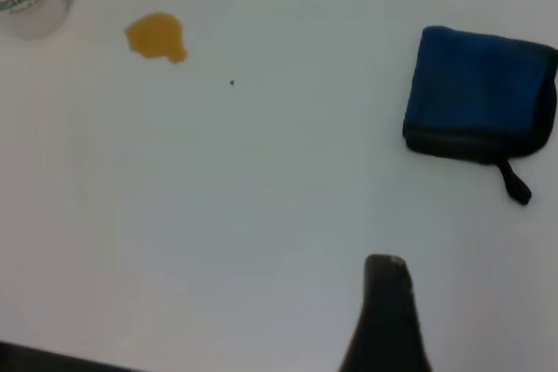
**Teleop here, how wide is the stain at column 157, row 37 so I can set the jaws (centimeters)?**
5.0 cm

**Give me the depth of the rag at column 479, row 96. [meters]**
0.520 m

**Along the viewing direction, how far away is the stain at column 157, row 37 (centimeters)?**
59.6 cm

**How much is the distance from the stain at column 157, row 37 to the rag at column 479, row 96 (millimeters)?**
292 mm

